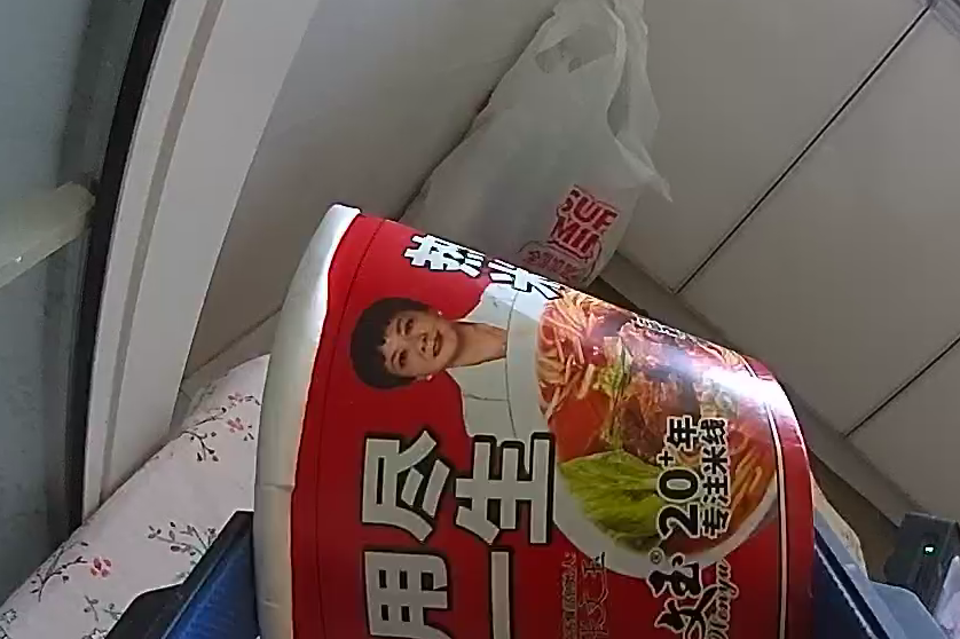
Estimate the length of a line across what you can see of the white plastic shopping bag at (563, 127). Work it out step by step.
Physical span ≈ 23.8 cm
Edge pixels: (500, 81), (645, 187)
Span in the image = √((645 - 500)² + (187 - 81)²) = 180 px
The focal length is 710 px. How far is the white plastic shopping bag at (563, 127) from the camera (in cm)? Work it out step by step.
Depth = focal length · physical span / span in the image = 710 · 23.8 / 180 = 93.9 cm
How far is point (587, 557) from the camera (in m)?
0.10
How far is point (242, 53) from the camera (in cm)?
19.7
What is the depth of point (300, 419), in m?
0.10
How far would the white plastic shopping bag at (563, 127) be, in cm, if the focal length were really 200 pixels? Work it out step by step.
Depth = focal length · physical span / span in the image = 200 · 23.8 / 180 = 26.4 cm
